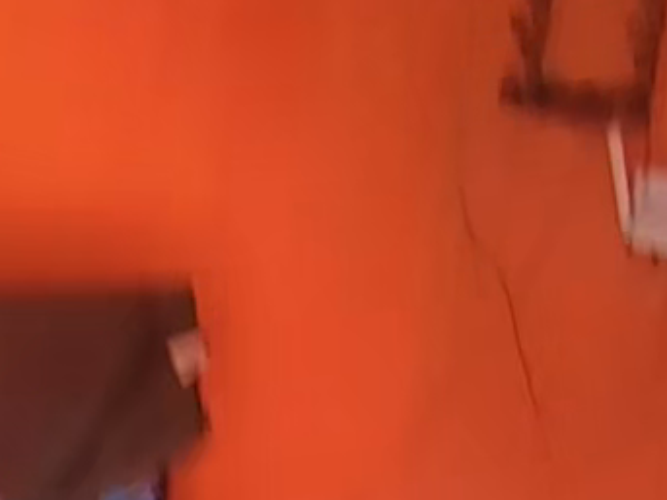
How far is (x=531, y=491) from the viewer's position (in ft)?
6.126

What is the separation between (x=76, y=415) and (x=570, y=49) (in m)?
0.892

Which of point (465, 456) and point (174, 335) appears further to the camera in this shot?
point (465, 456)

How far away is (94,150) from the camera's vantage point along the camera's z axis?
1.664 meters

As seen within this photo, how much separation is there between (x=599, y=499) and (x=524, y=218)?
0.462 m

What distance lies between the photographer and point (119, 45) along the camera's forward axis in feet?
5.411

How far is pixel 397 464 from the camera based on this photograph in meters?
2.026

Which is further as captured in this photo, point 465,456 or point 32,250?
point 465,456

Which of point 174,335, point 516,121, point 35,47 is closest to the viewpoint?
point 174,335

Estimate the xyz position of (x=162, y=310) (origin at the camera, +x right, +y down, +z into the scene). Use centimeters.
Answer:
(-21.3, 7.6, 142.9)

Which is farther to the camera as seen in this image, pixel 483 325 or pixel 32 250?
pixel 483 325

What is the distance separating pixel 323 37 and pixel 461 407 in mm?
669

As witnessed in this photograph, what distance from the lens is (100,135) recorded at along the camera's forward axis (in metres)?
1.667

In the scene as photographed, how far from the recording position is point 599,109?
5.435 ft

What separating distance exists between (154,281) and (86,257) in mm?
280

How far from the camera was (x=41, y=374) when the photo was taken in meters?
1.363

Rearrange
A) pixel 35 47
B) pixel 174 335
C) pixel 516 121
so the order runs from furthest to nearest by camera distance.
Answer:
pixel 516 121
pixel 35 47
pixel 174 335

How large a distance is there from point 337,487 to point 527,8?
0.932 meters

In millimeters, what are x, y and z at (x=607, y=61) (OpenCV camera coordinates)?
(400, -275, 1645)

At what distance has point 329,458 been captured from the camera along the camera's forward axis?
2.110 m

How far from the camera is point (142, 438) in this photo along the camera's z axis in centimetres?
147.0

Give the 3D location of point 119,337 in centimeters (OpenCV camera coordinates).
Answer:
(-26.2, 10.8, 140.5)

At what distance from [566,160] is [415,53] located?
1.062 feet
